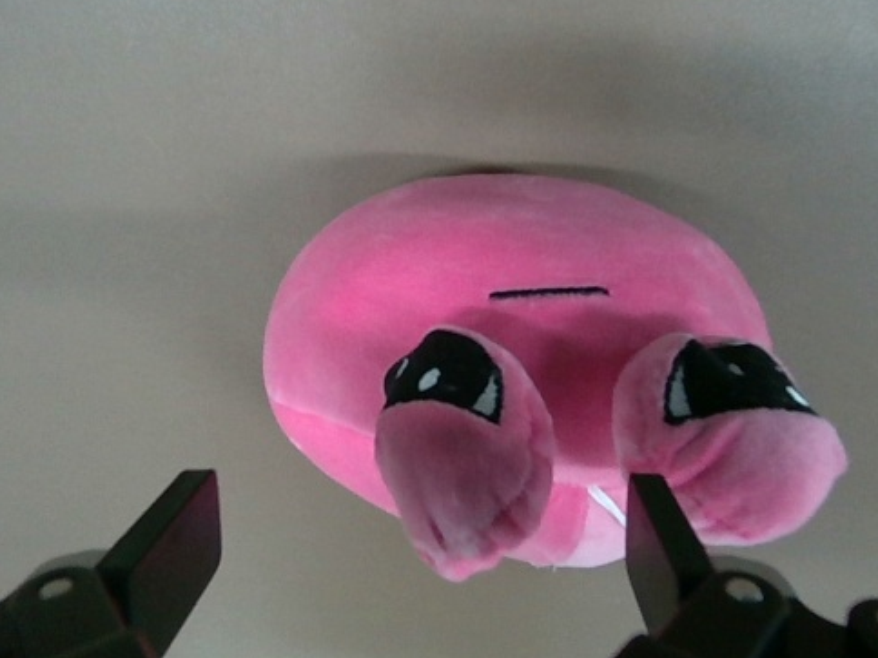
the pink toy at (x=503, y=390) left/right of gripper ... right
